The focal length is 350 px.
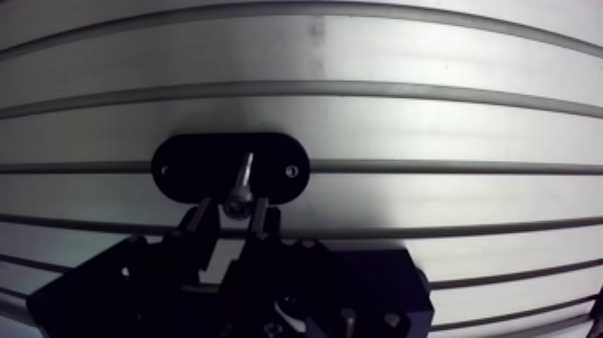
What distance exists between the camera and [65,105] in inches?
8.41

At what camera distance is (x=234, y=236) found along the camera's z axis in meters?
0.24

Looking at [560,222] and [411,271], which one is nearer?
[411,271]

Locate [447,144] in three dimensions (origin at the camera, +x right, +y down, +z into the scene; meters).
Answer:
(0.099, -0.023, 0.213)

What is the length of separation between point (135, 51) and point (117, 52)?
0.01 meters

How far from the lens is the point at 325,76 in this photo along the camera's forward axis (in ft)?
0.66

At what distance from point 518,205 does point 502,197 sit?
0.02 m

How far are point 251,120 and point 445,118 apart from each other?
0.411ft

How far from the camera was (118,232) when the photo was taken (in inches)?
9.61

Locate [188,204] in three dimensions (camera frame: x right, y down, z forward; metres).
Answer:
(-0.076, 0.018, 0.232)

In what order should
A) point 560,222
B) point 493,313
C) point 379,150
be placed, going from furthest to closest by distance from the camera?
1. point 493,313
2. point 560,222
3. point 379,150

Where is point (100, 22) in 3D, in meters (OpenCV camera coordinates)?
(-0.136, -0.107, 0.191)

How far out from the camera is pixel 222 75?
202mm

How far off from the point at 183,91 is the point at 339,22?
0.11m

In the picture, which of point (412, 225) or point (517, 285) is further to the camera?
point (517, 285)

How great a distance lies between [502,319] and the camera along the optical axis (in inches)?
10.63

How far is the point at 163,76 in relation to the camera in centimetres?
20.2

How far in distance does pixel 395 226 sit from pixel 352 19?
141 mm

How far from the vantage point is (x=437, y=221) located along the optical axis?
0.763 ft

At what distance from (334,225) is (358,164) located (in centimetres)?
4.4

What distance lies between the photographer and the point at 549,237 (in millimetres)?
237

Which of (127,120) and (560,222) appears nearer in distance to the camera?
(127,120)

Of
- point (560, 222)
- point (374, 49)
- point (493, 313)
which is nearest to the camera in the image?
point (374, 49)
